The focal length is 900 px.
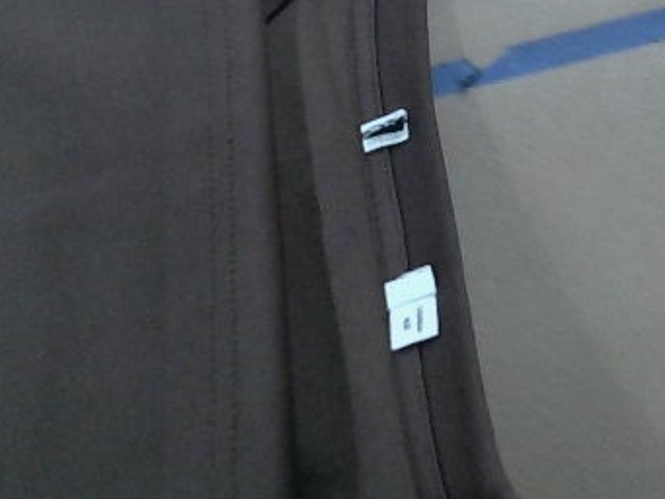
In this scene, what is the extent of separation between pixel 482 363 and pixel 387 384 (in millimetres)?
29

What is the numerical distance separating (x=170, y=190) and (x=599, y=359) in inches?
4.91

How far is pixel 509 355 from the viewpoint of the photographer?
225 millimetres

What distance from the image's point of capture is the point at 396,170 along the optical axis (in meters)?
0.23

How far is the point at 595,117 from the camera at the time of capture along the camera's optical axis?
240 millimetres

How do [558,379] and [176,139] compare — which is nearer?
[558,379]

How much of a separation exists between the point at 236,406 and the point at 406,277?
0.167 ft

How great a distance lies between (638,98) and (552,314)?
0.214 ft

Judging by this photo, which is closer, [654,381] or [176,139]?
[654,381]

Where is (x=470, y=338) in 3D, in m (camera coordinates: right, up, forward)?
(0.033, -0.021, 0.211)

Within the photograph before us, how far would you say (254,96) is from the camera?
24.6cm

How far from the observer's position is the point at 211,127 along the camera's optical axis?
0.825 feet

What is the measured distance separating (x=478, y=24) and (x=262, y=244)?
0.09 meters

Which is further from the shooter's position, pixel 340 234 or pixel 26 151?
pixel 26 151

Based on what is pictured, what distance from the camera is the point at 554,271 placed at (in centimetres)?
22.9

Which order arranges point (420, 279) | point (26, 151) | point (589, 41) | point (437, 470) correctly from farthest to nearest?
point (26, 151) → point (589, 41) → point (420, 279) → point (437, 470)

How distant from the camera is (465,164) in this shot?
24.4 cm

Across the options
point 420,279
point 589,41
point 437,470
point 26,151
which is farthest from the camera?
point 26,151

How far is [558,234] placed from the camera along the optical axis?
23.2cm

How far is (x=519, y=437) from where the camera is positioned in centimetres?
21.7

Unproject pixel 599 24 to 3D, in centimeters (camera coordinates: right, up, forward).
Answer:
(7.5, 6.4, 24.8)

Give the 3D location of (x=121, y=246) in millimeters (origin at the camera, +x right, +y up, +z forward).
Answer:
(-60, 1, 267)

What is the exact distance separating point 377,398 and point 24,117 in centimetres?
15.2
